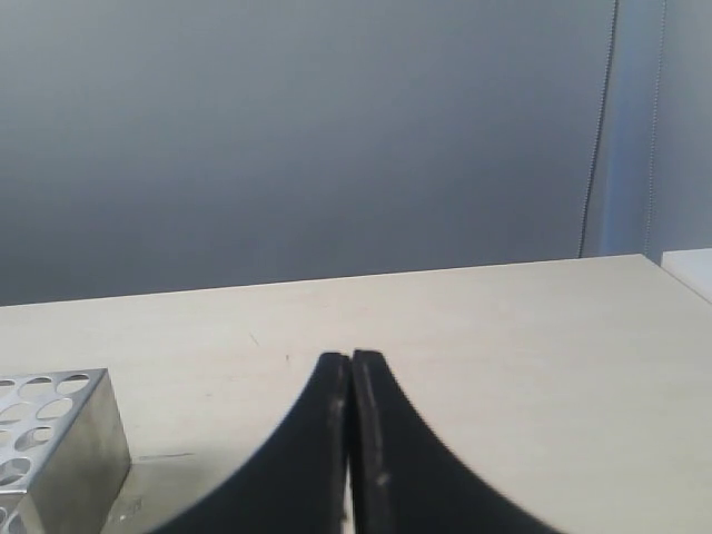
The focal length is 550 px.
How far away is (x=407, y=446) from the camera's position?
80 millimetres

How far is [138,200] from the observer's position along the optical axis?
88.4 cm

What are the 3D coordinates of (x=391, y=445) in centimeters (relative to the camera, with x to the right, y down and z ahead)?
(0.5, 2.9, 8.0)

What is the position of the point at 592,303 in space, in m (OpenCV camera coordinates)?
(0.252, 0.063, 0.585)

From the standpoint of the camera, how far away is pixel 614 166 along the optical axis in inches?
37.73

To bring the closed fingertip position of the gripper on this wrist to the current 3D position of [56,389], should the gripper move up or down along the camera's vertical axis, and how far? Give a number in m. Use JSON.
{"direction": "down", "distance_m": 0.066}

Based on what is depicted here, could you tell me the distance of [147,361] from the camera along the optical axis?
56.1cm

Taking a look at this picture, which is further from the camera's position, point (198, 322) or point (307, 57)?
point (307, 57)

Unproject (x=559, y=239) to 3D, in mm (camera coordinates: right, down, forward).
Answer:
(368, -8, 992)

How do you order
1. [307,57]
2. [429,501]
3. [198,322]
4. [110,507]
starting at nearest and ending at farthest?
[429,501]
[110,507]
[198,322]
[307,57]

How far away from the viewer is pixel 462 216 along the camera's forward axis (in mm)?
956

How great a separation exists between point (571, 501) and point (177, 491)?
0.890ft

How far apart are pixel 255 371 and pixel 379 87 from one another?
52.0 cm

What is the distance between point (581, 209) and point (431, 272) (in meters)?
0.431

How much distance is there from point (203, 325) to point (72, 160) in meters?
0.416

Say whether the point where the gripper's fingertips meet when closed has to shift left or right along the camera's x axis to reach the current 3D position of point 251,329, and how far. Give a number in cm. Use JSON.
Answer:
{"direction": "left", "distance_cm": 11.2}

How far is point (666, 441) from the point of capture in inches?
15.76

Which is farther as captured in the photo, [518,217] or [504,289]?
[518,217]

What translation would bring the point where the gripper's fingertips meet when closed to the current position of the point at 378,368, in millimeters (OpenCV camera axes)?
(5, -8, -15)

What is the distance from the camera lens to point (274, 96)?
853 mm

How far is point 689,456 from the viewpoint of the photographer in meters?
0.385

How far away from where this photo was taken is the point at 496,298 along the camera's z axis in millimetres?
612

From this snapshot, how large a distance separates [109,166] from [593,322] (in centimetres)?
72.2

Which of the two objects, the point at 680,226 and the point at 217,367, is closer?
the point at 217,367

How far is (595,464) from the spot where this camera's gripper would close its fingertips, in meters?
0.338

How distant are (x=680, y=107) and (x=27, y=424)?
0.946 meters

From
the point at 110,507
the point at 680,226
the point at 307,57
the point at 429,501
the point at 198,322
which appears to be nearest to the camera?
the point at 429,501
